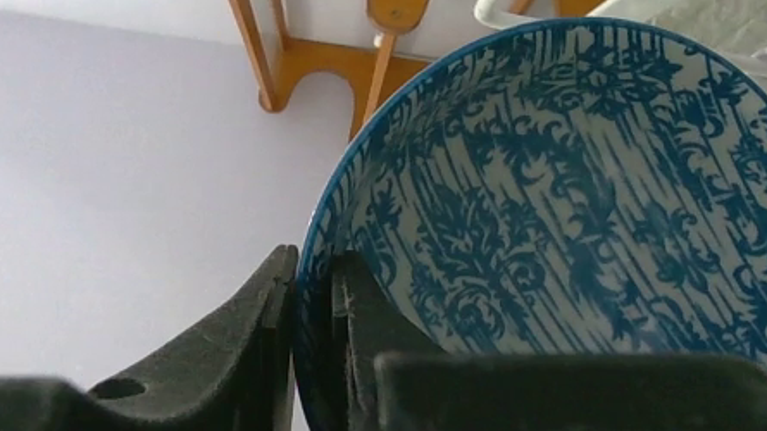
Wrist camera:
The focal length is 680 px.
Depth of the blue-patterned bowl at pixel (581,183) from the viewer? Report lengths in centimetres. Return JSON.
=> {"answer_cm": 17.0}
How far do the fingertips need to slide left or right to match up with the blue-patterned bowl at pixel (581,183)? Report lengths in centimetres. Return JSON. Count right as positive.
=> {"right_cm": 6.3}
